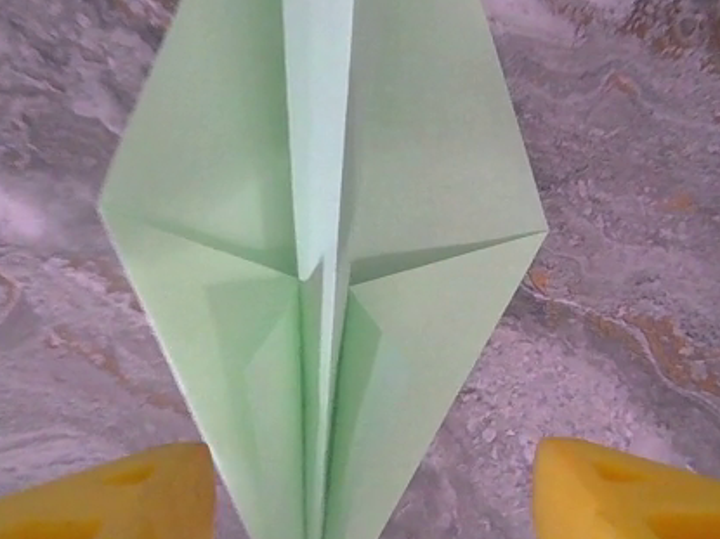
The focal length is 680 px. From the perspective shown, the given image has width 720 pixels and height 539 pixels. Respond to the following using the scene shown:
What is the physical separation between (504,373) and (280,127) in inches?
3.69

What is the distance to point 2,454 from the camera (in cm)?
19.0

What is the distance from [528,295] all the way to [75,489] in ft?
0.478

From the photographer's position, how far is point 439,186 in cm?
19.3

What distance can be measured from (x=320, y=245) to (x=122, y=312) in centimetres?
6.4

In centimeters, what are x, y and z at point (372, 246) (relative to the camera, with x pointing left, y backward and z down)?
(-0.3, -19.3, -0.7)

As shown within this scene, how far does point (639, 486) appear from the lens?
0.075m

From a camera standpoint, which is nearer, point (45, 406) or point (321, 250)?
point (321, 250)

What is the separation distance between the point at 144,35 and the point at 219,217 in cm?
6.0

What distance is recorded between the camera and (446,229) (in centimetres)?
19.4

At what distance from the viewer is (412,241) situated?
194mm

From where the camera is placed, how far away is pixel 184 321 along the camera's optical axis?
171mm

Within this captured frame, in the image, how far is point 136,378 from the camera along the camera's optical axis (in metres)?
0.191

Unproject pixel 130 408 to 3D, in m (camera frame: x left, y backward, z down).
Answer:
(0.064, -0.191, 0.038)

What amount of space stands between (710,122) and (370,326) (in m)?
0.118

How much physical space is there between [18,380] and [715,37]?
22.5 cm

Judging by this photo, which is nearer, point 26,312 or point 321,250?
point 321,250

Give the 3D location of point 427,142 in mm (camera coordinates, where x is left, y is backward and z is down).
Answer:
(-19, -193, -36)

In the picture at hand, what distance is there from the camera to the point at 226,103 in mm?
174

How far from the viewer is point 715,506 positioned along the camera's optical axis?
71mm

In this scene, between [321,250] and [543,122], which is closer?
[321,250]
